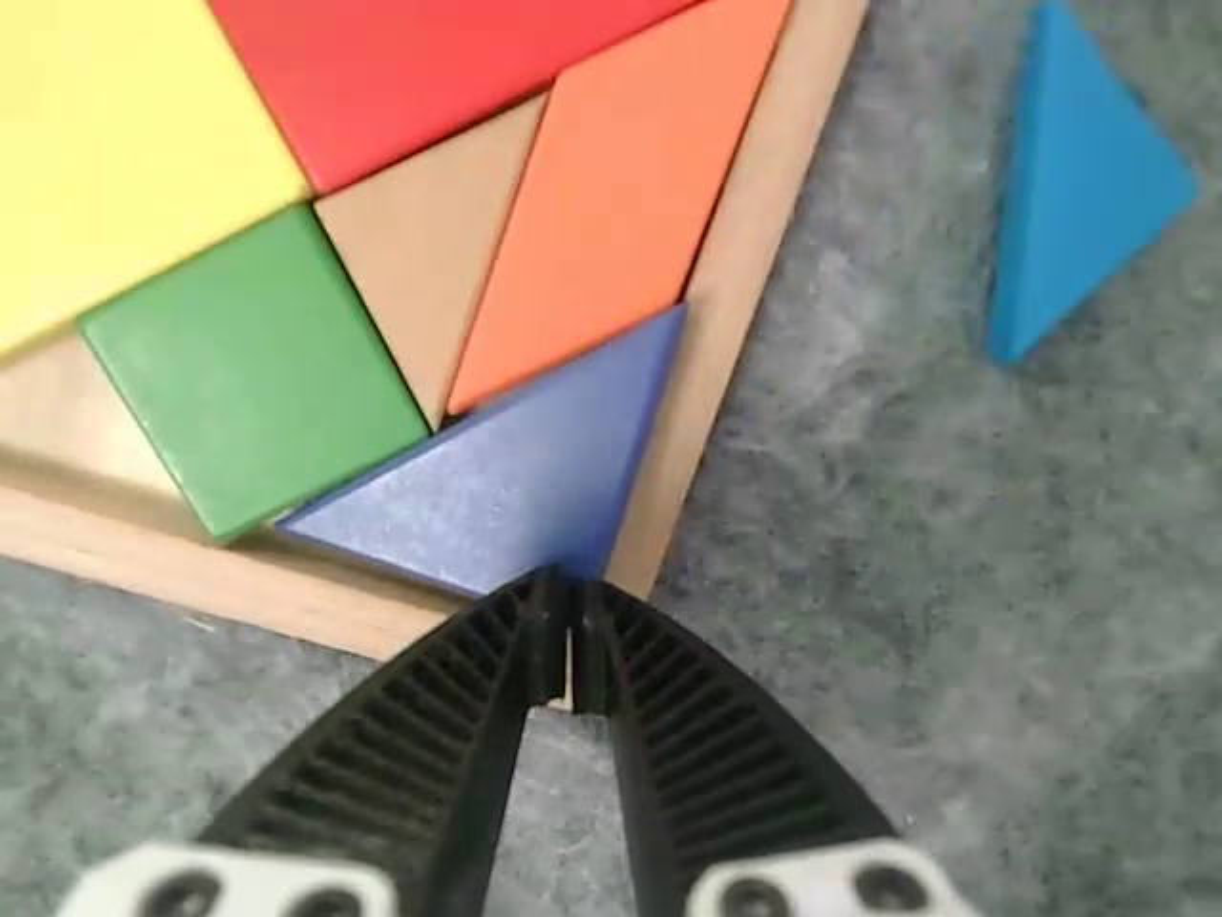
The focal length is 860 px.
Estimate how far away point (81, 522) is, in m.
0.126
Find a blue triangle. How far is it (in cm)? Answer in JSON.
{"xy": [1079, 172], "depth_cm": 11.8}
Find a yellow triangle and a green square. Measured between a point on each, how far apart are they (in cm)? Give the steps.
Yellow triangle: at (115, 134), depth ≈ 11.4 cm
Green square: at (251, 365), depth ≈ 12.0 cm
Difference across the image ≈ 3.3 cm
Depth difference = 12.0 − 11.4 = 0.6 cm
Straight-line distance = √(difference across the image² + depth difference²) = √(3.3² + 0.6²) = 3.4 cm
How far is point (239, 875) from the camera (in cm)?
7.3
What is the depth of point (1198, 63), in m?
0.125
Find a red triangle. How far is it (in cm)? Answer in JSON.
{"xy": [422, 58], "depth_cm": 11.2}
